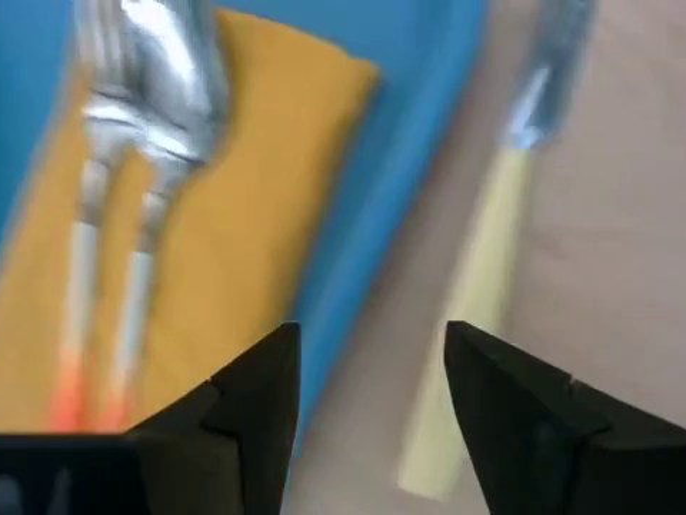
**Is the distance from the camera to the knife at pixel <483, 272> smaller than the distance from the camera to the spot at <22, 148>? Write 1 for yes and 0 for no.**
1

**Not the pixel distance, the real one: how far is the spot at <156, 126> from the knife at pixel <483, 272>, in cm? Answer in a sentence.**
In the real scene, the spot at <156, 126> and the knife at pixel <483, 272> are separated by 12.1 cm, point to point.

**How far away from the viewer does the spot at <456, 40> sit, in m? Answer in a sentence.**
From the viewpoint of this photo, the spot at <456, 40> is 0.134 m away.

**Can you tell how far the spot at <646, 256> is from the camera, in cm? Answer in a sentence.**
In camera coordinates, the spot at <646, 256> has a depth of 13.7 cm.

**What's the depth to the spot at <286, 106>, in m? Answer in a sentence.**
The distance between the lens and the spot at <286, 106> is 0.153 m.

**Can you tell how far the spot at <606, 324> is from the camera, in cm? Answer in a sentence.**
From the viewpoint of this photo, the spot at <606, 324> is 14.0 cm away.

